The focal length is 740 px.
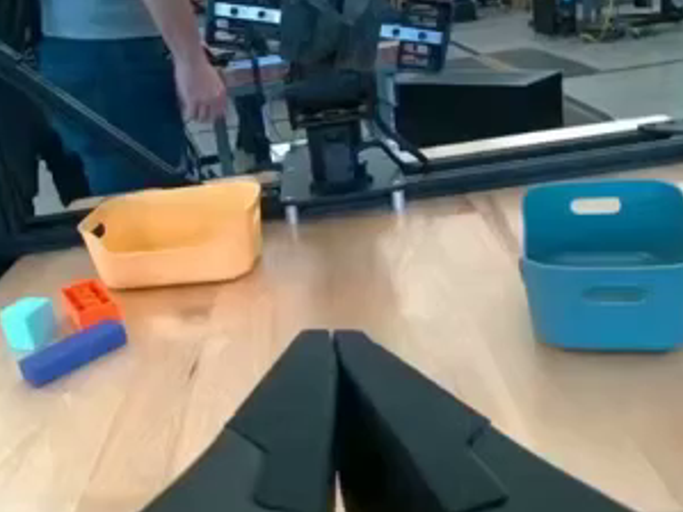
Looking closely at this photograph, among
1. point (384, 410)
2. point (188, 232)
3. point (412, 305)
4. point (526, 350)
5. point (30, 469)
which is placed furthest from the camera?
point (188, 232)

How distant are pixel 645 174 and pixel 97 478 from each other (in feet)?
1.890

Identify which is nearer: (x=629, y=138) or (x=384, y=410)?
(x=384, y=410)

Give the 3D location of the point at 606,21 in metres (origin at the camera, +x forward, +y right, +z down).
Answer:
(5.541, 1.921, -1.716)

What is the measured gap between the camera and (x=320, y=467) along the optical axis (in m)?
0.066

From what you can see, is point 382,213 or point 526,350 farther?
point 382,213

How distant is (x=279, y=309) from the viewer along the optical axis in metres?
0.558

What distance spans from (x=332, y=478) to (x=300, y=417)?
0.011m

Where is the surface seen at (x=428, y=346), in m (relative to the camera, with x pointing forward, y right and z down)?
(0.484, 0.054, 0.058)

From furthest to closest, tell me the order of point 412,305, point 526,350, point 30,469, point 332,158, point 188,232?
point 332,158 → point 188,232 → point 412,305 → point 526,350 → point 30,469

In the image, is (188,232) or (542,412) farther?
(188,232)

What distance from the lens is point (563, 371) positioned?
0.440m

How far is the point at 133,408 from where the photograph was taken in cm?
45.5

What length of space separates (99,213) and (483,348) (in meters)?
0.371

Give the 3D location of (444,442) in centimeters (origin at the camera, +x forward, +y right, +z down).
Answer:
(7.1, 0.9, 1.8)

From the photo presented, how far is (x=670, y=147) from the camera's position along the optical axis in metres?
0.753

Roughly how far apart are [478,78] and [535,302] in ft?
7.964

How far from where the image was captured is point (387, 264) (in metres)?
0.611

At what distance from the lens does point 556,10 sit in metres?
5.554

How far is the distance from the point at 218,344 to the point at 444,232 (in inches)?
9.62

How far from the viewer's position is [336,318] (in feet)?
1.757

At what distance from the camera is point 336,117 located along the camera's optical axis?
0.737m

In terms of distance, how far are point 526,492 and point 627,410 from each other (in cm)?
36.8
